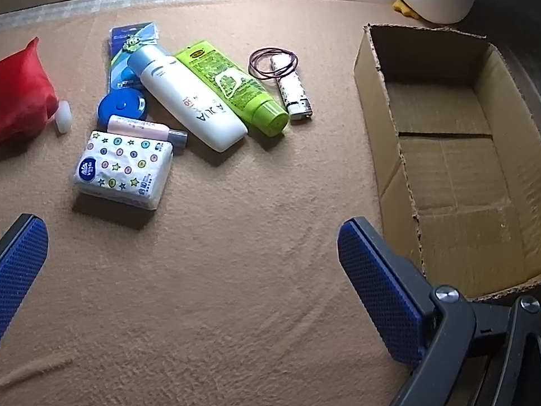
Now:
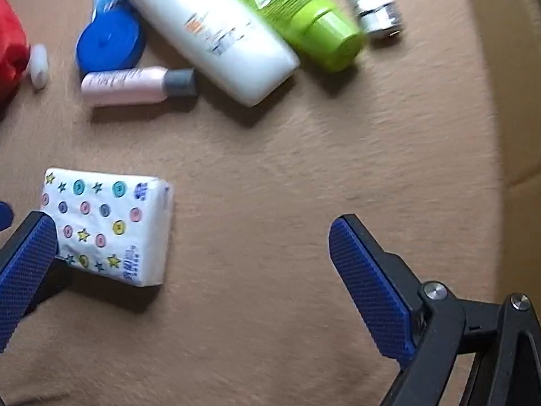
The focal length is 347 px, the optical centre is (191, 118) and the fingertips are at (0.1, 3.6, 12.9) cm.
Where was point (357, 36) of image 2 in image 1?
[284, 115]
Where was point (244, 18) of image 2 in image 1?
[217, 102]
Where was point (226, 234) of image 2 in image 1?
[204, 227]
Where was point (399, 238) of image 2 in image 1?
[311, 228]
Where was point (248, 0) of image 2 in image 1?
[219, 91]
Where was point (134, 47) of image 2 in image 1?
[142, 113]
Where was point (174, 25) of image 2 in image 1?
[174, 102]
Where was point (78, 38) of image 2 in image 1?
[99, 102]
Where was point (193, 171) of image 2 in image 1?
[182, 190]
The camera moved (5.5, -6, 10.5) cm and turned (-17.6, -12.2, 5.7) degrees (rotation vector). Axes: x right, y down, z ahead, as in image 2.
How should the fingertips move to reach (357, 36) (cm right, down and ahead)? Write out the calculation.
In image 1: (284, 115)
Lens distortion: too large to triangulate
Depth by eye ≈ 15.4 cm
Right of the camera ≈ 8.2 cm
Down from the camera ≈ -4.1 cm
Offset = (right, down, depth) - fingertips = (8.2, -4.1, 15.4) - (0.1, 3.6, 12.9) = (8.1, -7.7, 2.5) cm
If I closed now, would that point be between the fingertips? no
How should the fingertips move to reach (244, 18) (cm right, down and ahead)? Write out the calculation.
In image 1: (217, 102)
Lens distortion: small
Without the rotation = (217, 102) rotated by (17.6, 12.2, -5.7) degrees = (291, -20)
Disparity in x = 291 - 244 = 47 px
Pixels from centre = 291 - 191 = 100 px
Depth = (focal length * move right - pixels from centre * move ahead) / disparity = (347 * 5.5 - 100 * 10.5) / 47 = (1908.5 - 1050) / 47 = 858.5 / 47 = 18.3 cm
Right of the camera ≈ 2.9 cm
Down from the camera ≈ -5.5 cm
Offset = (right, down, depth) - fingertips = (2.9, -5.5, 18.3) - (0.1, 3.6, 12.9) = (2.8, -9.1, 5.4) cm
If I closed now, would that point be between the fingertips? no
